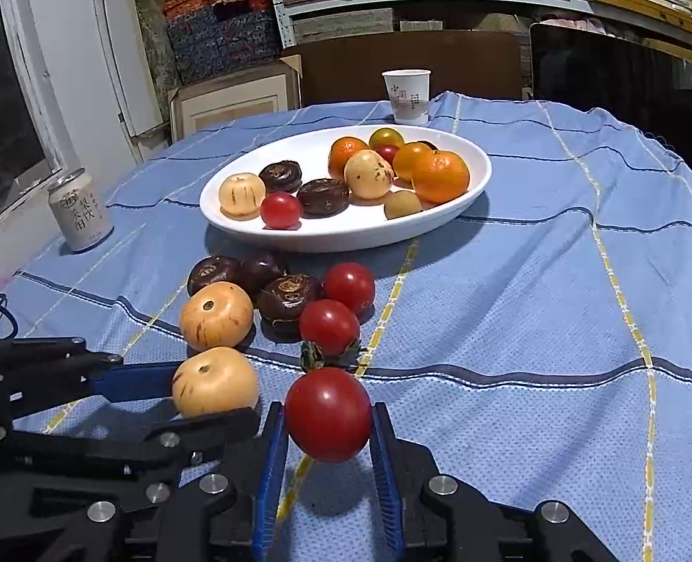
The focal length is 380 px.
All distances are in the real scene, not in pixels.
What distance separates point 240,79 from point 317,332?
1520mm

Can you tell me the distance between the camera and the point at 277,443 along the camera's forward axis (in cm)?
9.2

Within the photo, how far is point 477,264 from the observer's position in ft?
0.791

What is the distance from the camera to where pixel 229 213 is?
1.021 feet

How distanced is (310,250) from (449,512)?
0.648ft

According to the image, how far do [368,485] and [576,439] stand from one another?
0.093 metres

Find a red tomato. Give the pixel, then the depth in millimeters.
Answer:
(328,414), 102 millimeters

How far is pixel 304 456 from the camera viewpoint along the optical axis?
0.147 m

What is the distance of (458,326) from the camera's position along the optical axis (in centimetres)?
19.7

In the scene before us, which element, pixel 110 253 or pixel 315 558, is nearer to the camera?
pixel 315 558

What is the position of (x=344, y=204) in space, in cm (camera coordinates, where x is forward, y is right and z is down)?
(30.2, -0.1, -6.2)

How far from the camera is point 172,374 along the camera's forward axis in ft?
0.537

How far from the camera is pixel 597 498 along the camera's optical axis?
10.5 centimetres

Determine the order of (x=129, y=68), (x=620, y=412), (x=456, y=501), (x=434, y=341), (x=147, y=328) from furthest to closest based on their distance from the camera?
(x=129, y=68)
(x=147, y=328)
(x=434, y=341)
(x=620, y=412)
(x=456, y=501)

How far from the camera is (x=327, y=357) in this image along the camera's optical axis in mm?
178

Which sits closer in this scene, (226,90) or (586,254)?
(586,254)

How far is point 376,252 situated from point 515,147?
0.290 metres

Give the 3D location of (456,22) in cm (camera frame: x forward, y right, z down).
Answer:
(113.2, 42.3, -98.8)
